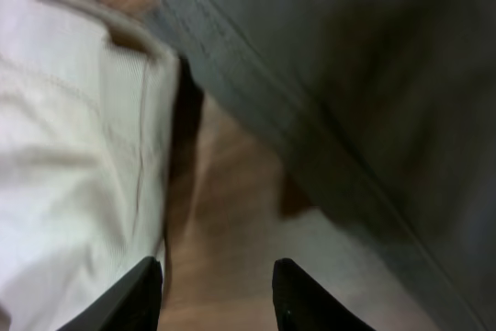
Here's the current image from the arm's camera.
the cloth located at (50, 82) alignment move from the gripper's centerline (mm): left by 67 / up by 52
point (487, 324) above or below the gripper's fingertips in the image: below
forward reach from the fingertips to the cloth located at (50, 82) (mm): 49
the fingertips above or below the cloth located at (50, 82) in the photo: below
